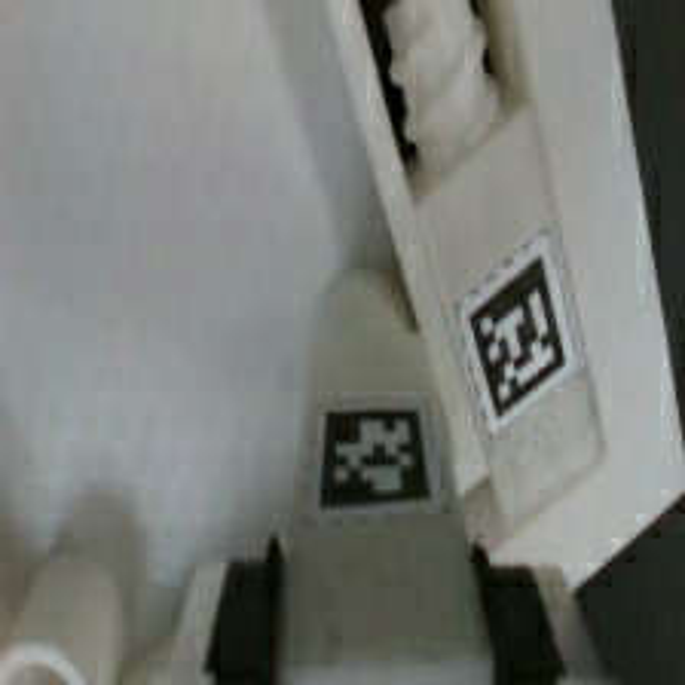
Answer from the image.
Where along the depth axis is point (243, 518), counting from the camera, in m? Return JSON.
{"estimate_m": 0.165}
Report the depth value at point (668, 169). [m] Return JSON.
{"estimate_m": 0.150}
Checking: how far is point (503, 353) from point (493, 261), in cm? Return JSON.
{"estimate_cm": 1.5}
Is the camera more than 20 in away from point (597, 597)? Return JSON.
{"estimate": false}
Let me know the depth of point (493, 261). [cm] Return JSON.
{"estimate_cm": 12.3}
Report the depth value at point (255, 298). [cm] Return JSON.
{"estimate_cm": 14.9}
